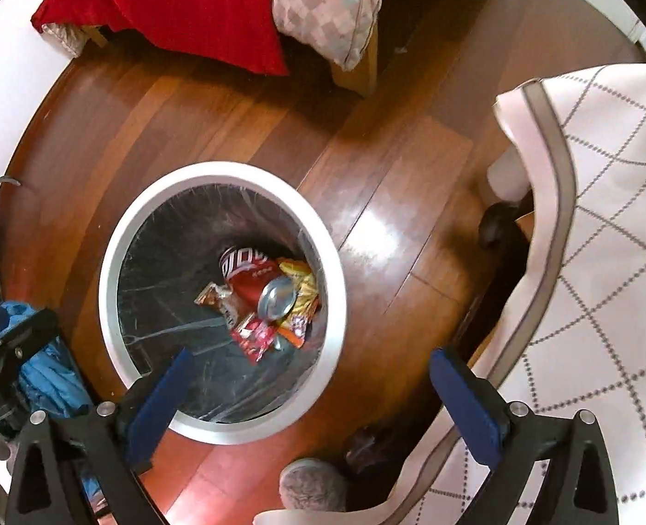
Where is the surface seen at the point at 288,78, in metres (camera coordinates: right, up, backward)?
(-0.073, 0.417, -0.543)

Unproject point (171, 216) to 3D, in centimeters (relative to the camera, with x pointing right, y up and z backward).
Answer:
(-15.9, 4.9, -26.7)

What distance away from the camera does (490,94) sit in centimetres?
48.6

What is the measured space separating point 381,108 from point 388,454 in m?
0.63

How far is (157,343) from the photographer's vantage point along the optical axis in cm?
27.7

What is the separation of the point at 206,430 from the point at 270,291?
18.2 cm

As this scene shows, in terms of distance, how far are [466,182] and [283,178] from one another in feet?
1.13

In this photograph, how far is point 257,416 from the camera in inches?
8.21

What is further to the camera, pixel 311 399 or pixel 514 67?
pixel 514 67

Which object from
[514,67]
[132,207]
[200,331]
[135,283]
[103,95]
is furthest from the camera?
[103,95]

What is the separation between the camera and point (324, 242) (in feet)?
0.67

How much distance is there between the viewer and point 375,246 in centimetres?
47.2

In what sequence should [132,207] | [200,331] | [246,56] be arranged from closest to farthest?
[132,207] < [200,331] < [246,56]

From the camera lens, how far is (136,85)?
62.1 centimetres

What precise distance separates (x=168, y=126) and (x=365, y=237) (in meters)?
0.55

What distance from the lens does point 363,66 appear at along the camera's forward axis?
16.79 inches

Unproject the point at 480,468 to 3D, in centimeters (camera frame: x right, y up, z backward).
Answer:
(9.7, -12.4, -11.8)

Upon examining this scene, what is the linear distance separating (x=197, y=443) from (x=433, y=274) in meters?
0.57

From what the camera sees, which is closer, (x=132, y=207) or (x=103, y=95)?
(x=132, y=207)

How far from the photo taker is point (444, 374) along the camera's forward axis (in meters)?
0.10

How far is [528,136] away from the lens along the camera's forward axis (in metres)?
0.19

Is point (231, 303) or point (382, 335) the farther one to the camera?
point (382, 335)

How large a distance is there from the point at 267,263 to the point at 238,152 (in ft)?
0.95
